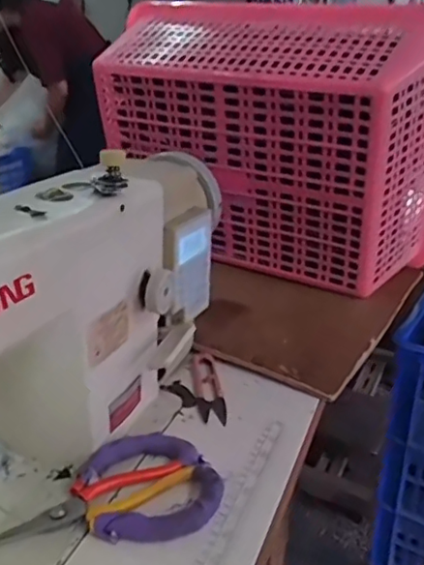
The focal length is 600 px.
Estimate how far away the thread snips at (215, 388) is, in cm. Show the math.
Edges: (207, 353), (223, 425)
Real size ~ 7.6 cm
Size in pixels = sqrt((223 - 207)**2 + (425 - 353)**2) = 74 px
Depth = focal length * real size / size in pixels = 600 * 7.6 / 74 = 61.6 cm
